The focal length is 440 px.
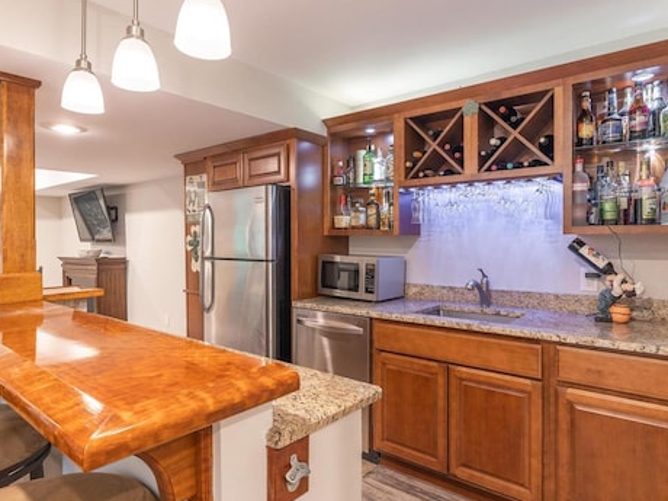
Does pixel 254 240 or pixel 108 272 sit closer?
pixel 254 240

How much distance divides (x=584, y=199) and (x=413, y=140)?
1.06 meters

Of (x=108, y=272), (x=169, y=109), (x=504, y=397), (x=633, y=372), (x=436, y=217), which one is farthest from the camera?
(x=108, y=272)

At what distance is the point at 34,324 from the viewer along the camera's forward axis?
3.97 feet

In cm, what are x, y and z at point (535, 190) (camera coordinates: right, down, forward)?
(117, -35, 259)

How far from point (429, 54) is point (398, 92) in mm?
636

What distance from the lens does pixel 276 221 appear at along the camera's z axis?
2.97 meters

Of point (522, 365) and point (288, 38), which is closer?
point (522, 365)

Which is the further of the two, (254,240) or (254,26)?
(254,240)

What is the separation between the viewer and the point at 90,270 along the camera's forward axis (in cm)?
553

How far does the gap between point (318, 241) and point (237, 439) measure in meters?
2.48

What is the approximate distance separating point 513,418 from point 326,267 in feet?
5.07

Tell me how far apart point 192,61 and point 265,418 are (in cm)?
215

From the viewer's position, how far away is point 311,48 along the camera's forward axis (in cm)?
249

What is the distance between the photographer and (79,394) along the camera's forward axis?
62 cm

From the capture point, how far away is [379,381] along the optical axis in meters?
2.47

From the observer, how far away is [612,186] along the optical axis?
2229 mm

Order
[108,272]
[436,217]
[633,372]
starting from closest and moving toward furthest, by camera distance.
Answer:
[633,372] → [436,217] → [108,272]

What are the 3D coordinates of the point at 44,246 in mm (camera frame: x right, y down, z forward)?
(-4832, -69, 7266)

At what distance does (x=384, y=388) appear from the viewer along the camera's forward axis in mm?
2463

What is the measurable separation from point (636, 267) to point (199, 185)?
3295mm

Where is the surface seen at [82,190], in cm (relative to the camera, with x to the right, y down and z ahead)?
(-354, -83, 615)

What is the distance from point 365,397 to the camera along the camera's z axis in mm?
1081
